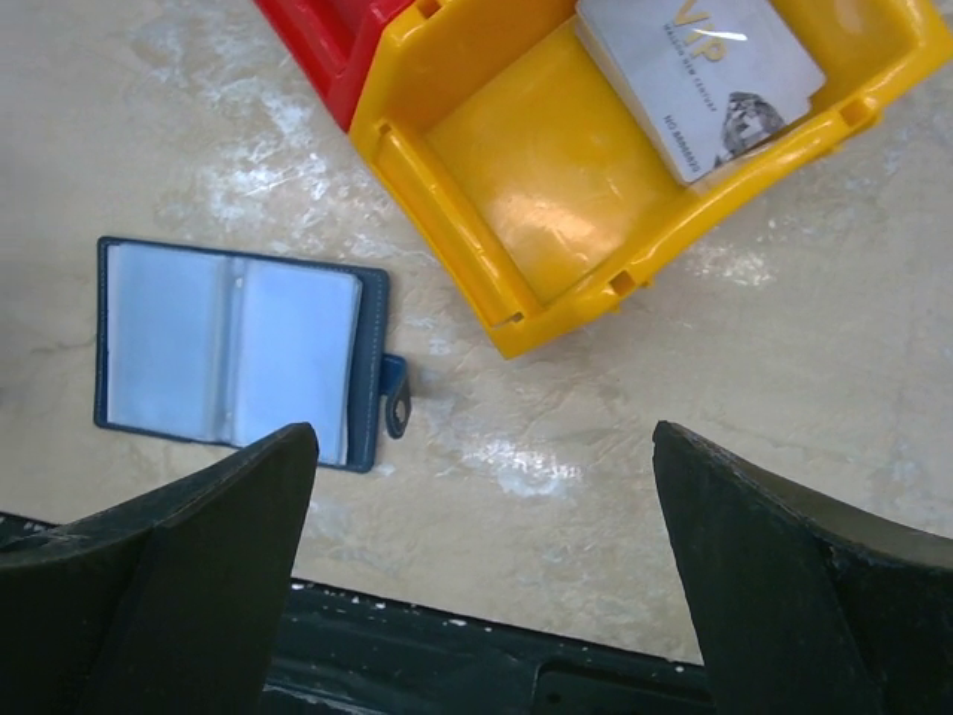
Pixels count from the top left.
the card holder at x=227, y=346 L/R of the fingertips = left
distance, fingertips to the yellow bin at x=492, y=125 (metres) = 0.176
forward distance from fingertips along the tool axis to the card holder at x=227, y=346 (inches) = 4.5
